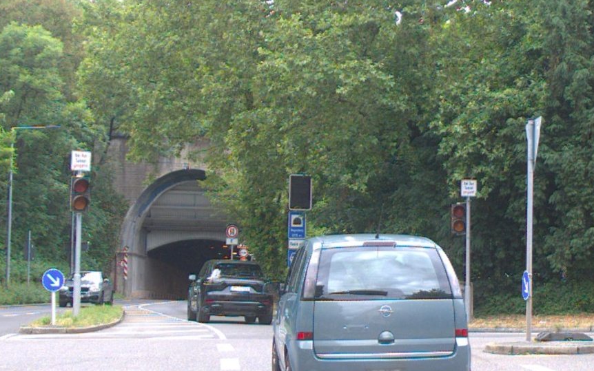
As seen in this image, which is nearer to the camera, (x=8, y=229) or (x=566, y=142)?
(x=566, y=142)

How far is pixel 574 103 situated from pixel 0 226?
42.2 metres

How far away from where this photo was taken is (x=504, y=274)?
31.1 meters

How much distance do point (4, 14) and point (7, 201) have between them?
10.5 metres

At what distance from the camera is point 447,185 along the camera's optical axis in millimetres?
31450

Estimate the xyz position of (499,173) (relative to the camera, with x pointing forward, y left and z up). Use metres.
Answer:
(28.67, -5.29, 0.32)

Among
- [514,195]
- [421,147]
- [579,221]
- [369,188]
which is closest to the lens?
[579,221]

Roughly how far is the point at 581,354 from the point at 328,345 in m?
7.31

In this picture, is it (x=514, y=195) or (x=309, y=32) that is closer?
(x=514, y=195)

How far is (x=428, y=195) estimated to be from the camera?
104ft

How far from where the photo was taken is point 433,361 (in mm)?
9002

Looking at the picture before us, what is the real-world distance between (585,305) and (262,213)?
18788 mm

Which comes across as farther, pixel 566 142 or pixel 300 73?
pixel 300 73

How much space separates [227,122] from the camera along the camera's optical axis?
43.9 m

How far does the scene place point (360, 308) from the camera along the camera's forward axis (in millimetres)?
9032

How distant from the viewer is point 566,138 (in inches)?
1093

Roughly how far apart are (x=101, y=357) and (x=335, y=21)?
49.5ft

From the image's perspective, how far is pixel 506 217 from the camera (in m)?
29.4

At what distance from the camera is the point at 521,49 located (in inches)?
1159

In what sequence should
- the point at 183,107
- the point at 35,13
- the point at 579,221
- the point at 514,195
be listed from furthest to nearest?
the point at 35,13 > the point at 183,107 > the point at 514,195 > the point at 579,221

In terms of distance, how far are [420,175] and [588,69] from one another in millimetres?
6029

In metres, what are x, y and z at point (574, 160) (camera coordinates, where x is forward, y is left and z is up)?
(26.69, -6.75, 0.59)

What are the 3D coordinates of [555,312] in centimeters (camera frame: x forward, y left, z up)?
(2946, -698, -327)
